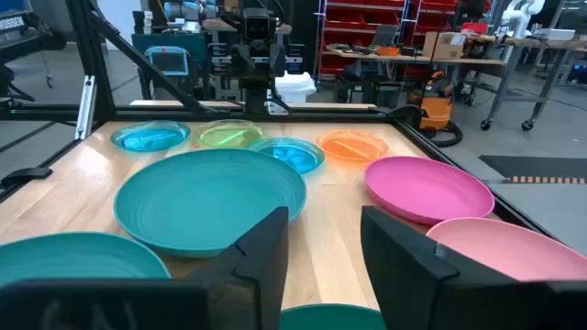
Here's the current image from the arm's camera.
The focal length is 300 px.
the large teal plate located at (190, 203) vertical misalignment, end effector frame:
down by 14.3 centimeters
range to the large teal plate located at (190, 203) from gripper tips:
35.8 centimeters
